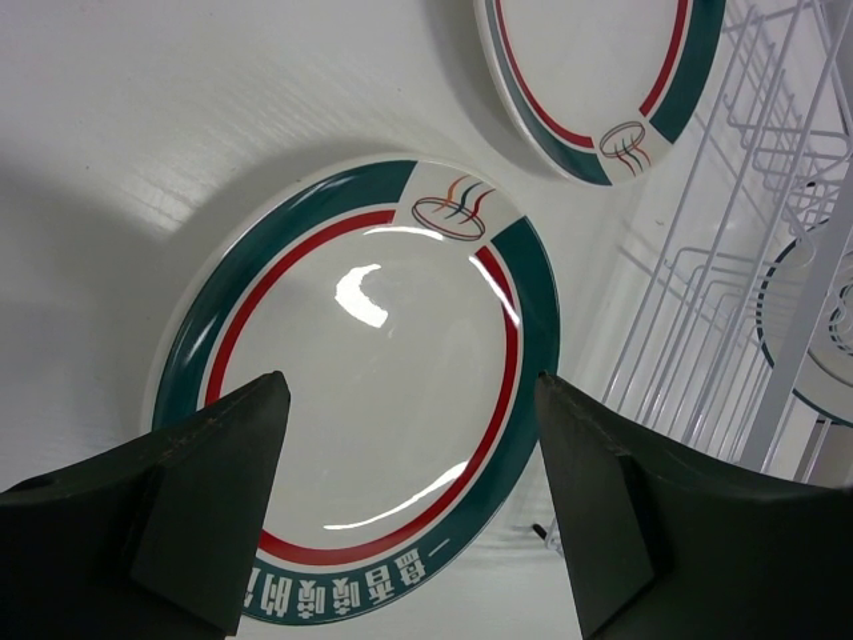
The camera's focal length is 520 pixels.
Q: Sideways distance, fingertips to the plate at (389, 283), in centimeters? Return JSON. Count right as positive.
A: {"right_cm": -1.0}
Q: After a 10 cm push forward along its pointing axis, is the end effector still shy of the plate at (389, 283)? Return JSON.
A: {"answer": false}
